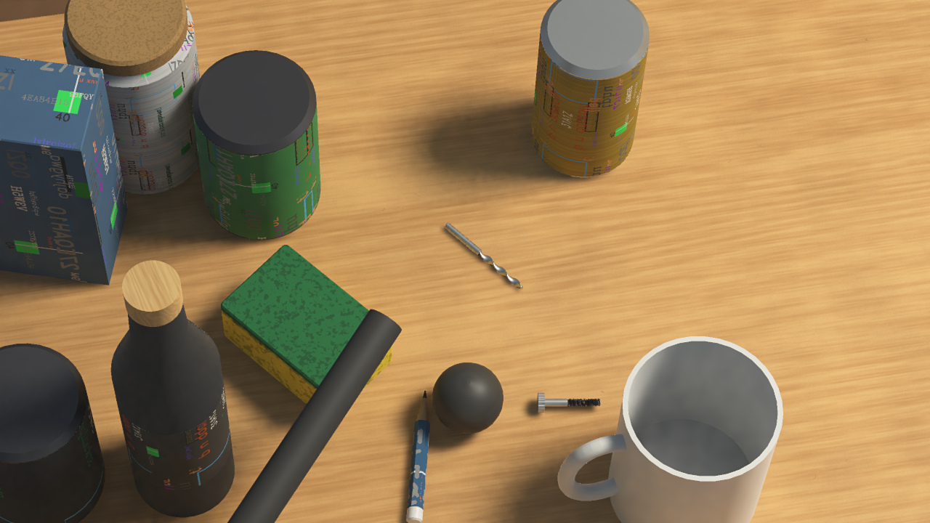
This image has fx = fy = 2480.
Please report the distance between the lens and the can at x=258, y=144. 1.46 metres
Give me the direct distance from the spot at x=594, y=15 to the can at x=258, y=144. 0.22 metres
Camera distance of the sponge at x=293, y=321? 1.48 metres
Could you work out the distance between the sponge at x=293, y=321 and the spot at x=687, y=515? 0.26 metres
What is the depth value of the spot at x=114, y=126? 1.50 metres
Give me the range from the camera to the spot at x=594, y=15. 1.50 metres
